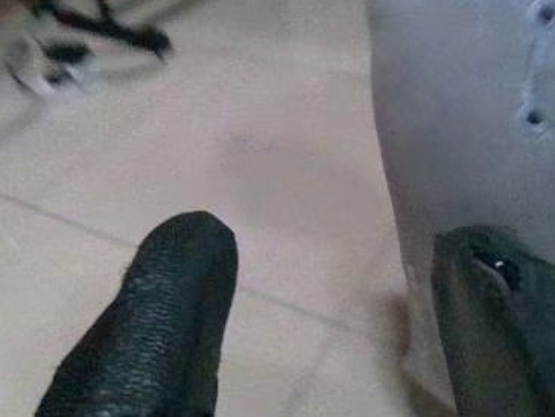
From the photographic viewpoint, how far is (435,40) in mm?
389

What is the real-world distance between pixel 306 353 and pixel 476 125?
0.433 m

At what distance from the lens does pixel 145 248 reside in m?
0.089

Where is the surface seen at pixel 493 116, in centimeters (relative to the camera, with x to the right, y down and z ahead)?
(13.3, -5.7, 38.0)

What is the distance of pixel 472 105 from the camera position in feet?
1.267

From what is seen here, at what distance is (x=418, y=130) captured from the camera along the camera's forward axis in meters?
0.417

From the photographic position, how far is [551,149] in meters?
0.369

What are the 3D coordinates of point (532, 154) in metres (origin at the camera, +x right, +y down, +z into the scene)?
(0.155, -0.033, 0.375)

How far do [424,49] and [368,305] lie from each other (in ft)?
1.492

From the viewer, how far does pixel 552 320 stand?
0.224ft

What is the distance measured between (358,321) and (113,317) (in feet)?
2.384

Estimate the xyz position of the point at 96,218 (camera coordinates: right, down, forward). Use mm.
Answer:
(-275, 15, 954)

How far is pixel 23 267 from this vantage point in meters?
0.891

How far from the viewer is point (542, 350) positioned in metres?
0.065

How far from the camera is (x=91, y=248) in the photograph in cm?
90.5

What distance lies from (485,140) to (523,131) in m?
0.024
